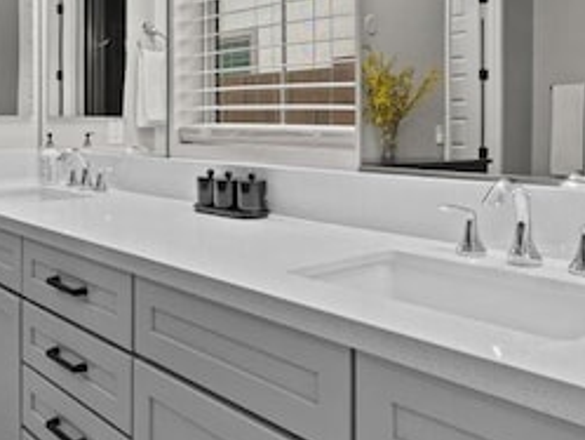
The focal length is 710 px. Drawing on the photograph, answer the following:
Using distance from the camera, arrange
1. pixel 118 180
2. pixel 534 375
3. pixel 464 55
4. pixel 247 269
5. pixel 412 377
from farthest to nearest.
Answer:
pixel 118 180 → pixel 464 55 → pixel 247 269 → pixel 412 377 → pixel 534 375

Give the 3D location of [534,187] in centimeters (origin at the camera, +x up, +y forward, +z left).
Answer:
(7, 135, -43)

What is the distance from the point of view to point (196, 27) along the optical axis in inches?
84.9

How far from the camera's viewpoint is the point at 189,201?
6.91ft

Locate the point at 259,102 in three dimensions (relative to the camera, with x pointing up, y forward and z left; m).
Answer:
(0.33, 1.97, 0.10)

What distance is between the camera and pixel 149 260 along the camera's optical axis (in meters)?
1.21

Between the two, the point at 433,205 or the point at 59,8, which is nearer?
the point at 433,205

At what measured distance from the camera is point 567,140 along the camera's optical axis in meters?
1.32

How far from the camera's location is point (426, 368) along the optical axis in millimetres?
829

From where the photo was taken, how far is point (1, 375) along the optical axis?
1.82m

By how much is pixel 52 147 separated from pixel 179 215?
115cm

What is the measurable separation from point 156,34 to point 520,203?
1406 mm

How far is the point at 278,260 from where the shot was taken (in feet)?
4.10

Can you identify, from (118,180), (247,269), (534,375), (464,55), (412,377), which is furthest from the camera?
(118,180)

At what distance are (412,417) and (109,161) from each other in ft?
5.97

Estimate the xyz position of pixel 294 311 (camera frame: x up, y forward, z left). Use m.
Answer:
(-0.12, 0.97, 0.00)

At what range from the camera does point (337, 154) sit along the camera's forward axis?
1.77 metres

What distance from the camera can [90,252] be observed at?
1.38 m

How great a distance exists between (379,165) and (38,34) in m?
1.74

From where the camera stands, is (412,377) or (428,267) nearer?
(412,377)

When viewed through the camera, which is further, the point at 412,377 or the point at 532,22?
the point at 532,22

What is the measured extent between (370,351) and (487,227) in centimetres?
60

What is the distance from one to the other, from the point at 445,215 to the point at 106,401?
761 millimetres
